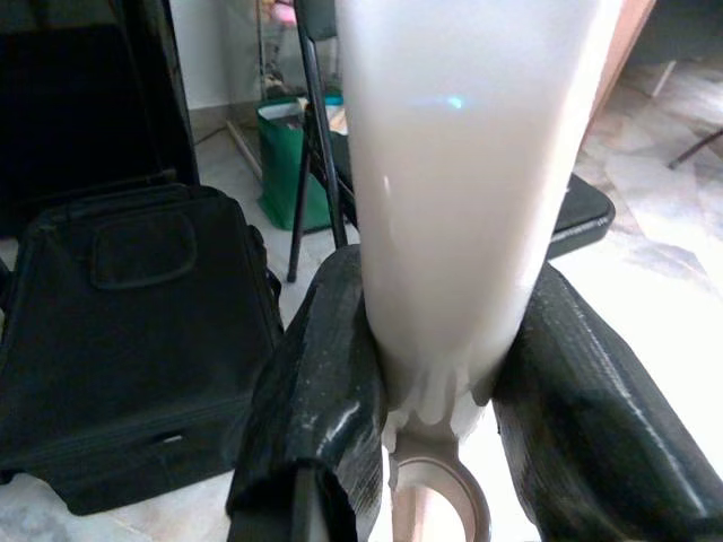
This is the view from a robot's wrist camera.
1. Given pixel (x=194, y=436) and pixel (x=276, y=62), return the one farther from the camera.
pixel (x=276, y=62)
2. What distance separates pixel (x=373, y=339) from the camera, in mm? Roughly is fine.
65
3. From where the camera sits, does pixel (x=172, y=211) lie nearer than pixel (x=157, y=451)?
No
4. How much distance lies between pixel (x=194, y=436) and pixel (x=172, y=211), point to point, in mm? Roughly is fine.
420
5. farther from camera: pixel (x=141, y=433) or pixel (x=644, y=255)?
pixel (x=644, y=255)
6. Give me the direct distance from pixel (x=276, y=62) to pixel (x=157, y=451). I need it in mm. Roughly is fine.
991
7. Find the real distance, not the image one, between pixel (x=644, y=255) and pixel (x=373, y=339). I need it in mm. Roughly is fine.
1416
